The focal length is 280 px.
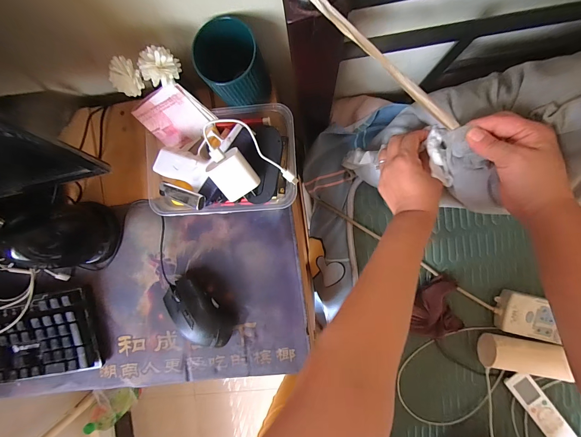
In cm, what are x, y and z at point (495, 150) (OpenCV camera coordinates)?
(21.4, -7.1, 29.4)

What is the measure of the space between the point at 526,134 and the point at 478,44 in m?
0.28

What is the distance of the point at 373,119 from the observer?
22.02 inches

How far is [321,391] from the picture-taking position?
0.23 meters

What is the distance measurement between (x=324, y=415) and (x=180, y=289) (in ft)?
0.90

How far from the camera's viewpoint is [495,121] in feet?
0.99

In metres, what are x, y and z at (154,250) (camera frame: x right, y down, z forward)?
(-0.214, 0.050, 0.440)

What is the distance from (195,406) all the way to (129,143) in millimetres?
1100

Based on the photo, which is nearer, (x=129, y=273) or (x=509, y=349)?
(x=129, y=273)

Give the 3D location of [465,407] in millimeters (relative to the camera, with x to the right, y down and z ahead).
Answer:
(367, 395, 587)

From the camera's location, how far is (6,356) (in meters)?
0.45

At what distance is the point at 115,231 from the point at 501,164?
1.703 feet

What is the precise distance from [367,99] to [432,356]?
548 mm

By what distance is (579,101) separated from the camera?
273mm

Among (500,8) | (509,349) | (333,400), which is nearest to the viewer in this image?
(333,400)

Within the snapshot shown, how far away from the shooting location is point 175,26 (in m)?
0.34

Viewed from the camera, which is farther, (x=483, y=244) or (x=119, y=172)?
(x=483, y=244)

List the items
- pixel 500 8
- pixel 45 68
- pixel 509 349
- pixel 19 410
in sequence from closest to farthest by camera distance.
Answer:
pixel 500 8 → pixel 45 68 → pixel 509 349 → pixel 19 410

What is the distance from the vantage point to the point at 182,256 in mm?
439

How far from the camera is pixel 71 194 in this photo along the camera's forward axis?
1.469ft

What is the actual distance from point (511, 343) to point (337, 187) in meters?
0.46

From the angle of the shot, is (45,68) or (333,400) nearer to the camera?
(333,400)

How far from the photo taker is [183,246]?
0.44 meters
